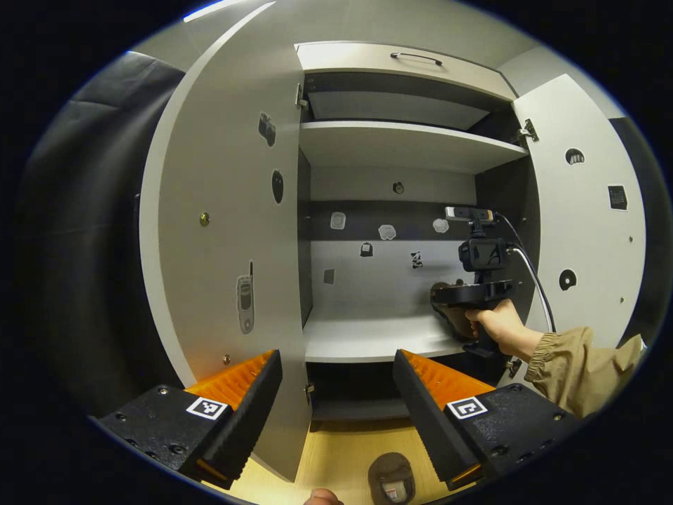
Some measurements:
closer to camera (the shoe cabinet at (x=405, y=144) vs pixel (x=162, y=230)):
Pixel (x=162, y=230).
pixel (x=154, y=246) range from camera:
0.072 m.
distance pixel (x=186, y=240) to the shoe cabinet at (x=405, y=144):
0.442 m.
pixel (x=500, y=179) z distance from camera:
0.412 m.
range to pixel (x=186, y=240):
0.091 m.
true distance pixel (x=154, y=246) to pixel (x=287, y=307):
0.219 m.
